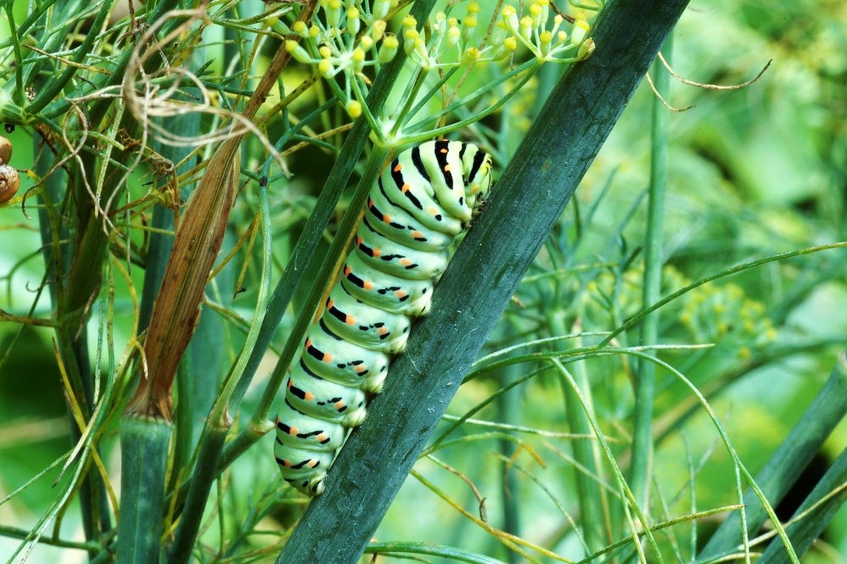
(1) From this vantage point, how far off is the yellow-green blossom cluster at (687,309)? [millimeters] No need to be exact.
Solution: about 228 mm
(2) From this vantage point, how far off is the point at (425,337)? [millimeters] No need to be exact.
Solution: about 127 mm
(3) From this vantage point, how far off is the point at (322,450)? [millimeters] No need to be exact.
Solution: about 145 mm
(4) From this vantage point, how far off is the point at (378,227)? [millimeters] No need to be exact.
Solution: about 147 mm
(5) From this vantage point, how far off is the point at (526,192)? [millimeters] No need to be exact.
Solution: about 122 mm
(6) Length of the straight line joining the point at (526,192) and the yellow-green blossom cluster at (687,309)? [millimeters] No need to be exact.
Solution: about 113 mm
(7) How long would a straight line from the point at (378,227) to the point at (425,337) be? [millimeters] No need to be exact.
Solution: about 24 mm
